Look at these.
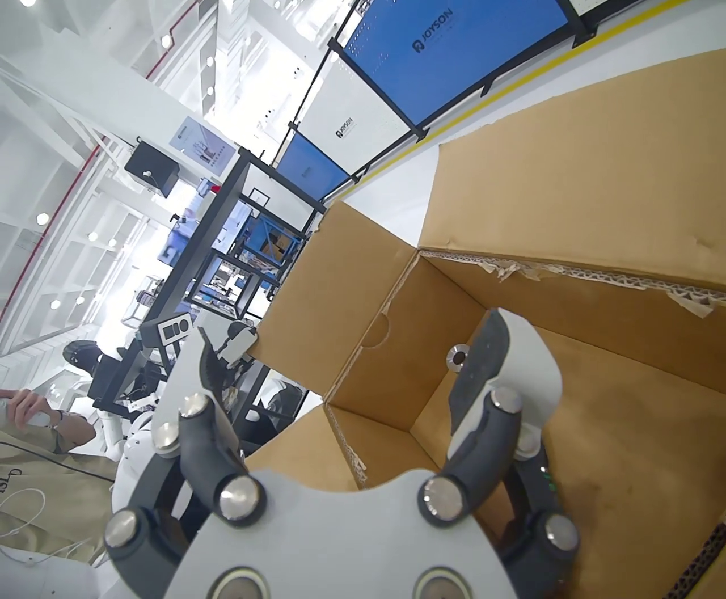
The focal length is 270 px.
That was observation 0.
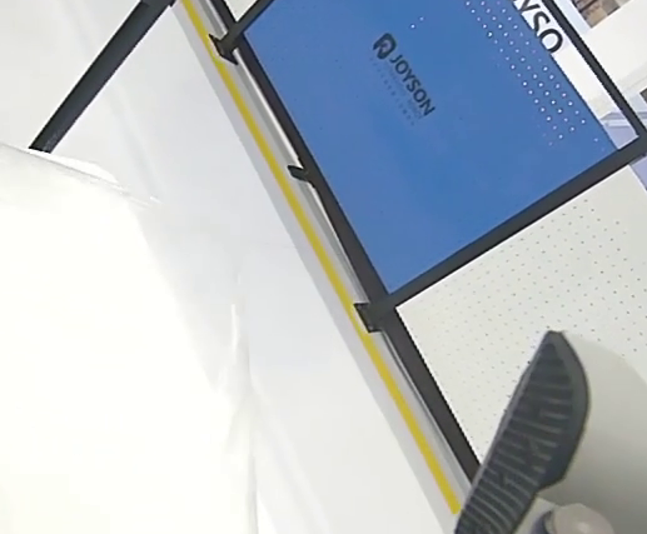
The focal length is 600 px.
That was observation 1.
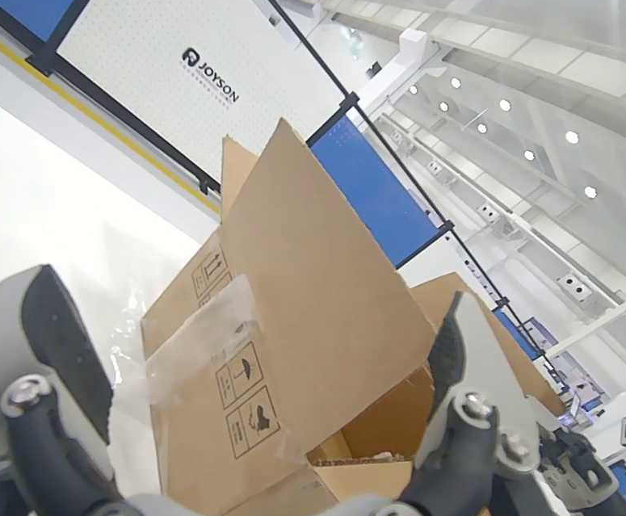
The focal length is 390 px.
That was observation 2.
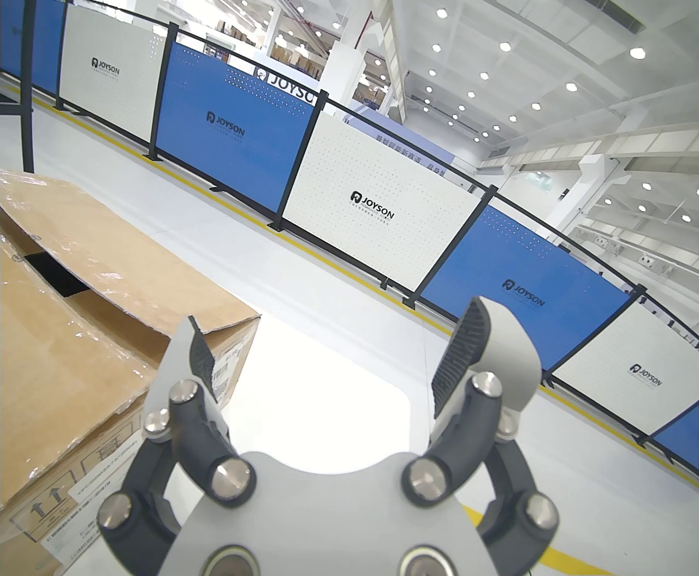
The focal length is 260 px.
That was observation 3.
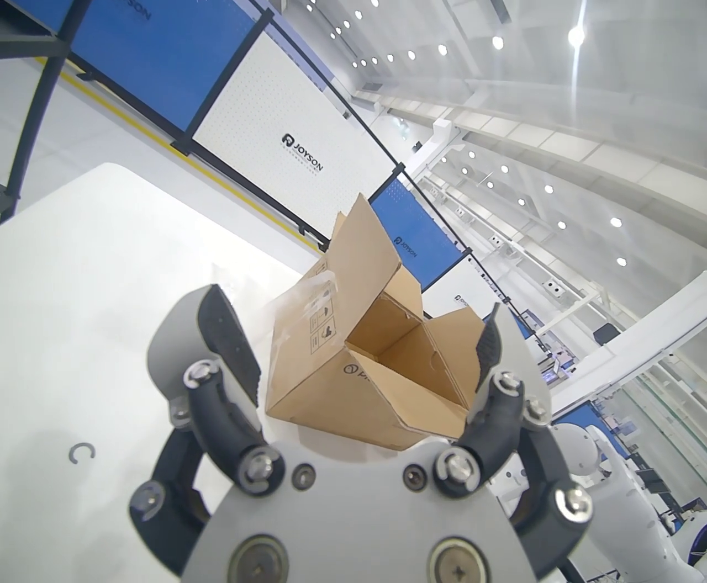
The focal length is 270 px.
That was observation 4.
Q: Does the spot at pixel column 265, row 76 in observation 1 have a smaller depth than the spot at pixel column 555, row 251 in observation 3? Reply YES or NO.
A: NO.
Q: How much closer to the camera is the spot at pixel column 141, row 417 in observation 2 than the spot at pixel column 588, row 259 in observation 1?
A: 1797 mm.
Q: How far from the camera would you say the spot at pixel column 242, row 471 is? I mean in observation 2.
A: ~249 mm.
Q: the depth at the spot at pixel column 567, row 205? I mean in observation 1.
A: ~2166 mm.
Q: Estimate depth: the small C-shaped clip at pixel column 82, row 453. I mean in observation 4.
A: ~198 mm.
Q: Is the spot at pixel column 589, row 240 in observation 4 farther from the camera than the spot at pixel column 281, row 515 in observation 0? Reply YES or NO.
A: YES.
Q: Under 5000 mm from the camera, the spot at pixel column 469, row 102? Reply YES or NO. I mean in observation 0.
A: YES.
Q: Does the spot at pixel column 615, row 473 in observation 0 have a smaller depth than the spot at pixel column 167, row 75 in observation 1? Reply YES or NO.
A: YES.
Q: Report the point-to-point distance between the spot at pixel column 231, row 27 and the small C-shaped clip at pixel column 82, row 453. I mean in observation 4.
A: ~2426 mm.
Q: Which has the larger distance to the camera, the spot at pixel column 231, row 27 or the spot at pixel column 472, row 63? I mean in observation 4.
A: The spot at pixel column 472, row 63.
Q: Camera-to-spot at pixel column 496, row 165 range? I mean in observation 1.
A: ~2275 mm.
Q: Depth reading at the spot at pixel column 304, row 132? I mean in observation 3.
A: ~2098 mm.
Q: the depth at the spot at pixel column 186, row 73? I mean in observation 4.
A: ~1703 mm.
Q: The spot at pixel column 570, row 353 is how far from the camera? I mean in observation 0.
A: ~291 mm.
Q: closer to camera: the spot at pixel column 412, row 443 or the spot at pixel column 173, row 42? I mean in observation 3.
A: The spot at pixel column 412, row 443.
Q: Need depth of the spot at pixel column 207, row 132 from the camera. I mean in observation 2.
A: ~2384 mm.
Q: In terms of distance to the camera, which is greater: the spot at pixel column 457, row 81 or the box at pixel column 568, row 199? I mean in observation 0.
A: The spot at pixel column 457, row 81.
